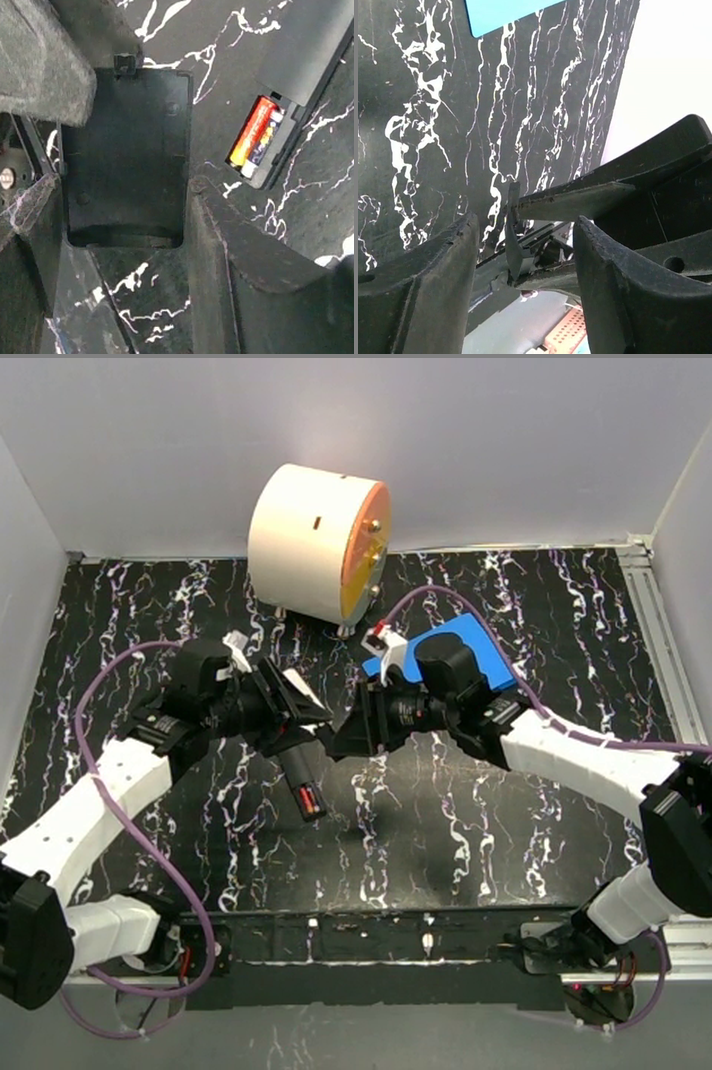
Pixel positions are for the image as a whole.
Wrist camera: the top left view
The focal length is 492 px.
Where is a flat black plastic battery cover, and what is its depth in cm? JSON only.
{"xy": [129, 157], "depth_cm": 14.4}
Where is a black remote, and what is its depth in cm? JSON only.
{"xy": [321, 20], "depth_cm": 26.8}
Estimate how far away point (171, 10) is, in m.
0.349
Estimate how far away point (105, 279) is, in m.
0.369
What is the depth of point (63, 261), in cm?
40.6
